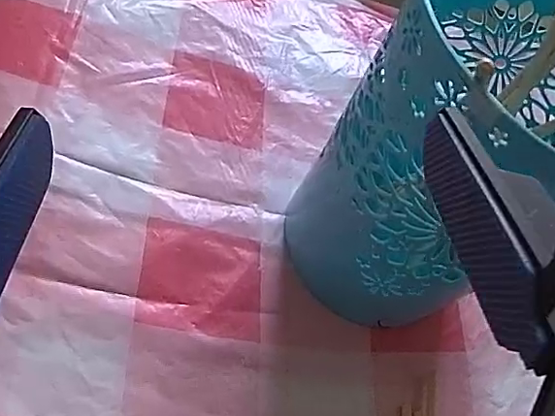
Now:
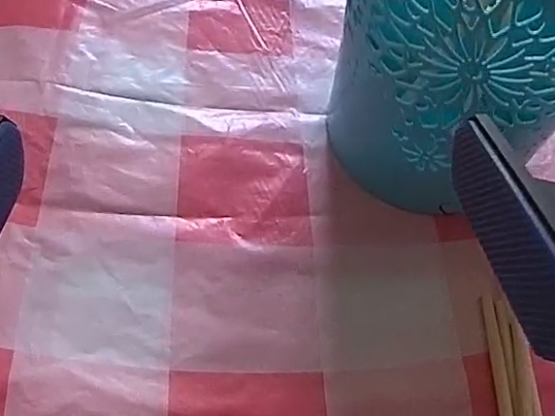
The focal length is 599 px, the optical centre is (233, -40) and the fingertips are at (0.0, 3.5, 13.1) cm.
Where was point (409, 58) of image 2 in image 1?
[394, 207]
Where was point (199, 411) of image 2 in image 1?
out of view
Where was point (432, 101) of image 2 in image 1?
[404, 245]
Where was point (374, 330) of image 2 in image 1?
out of view
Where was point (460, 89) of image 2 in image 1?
[433, 244]
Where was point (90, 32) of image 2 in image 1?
[70, 91]
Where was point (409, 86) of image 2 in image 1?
[387, 229]
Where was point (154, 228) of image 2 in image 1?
[114, 305]
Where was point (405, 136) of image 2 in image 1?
[367, 264]
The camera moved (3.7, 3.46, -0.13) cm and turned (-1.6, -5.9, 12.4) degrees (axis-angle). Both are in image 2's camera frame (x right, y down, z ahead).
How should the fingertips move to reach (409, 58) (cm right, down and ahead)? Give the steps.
Match in image 1: (394, 207)
Lens distortion: too large to triangulate
Depth ≈ 19.5 cm
Right of the camera ≈ 6.0 cm
Down from the camera ≈ 3.3 cm
Offset = (right, down, depth) - fingertips = (6.0, 3.3, 19.5) - (0.0, 3.5, 13.1) = (6.0, -0.2, 6.4) cm
Between the fingers? no
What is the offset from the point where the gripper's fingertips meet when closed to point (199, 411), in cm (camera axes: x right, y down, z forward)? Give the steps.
Match in image 1: out of view, so can't triangulate
Depth ≈ 16.6 cm
Right of the camera ≈ -1.2 cm
Down from the camera ≈ 15.9 cm
Offset = (right, down, depth) - fingertips = (-1.2, 15.9, 16.6) - (0.0, 3.5, 13.1) = (-1.2, 12.4, 3.5) cm
Between the fingers? no
